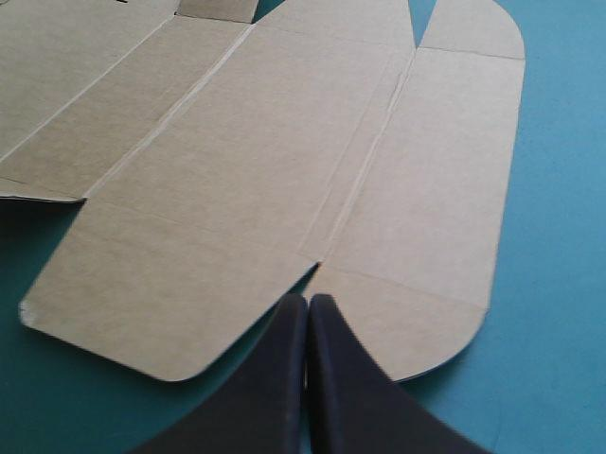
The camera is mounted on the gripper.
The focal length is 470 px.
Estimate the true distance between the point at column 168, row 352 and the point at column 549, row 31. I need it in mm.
Roughly 465 mm
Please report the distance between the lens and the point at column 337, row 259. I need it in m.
Roughly 0.294 m
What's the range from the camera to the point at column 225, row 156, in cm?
Roughly 36.4 cm
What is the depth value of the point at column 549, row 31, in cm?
Roughly 47.5 cm
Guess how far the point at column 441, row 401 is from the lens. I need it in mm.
Roughly 236 mm
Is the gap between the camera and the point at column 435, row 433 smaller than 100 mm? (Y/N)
Y
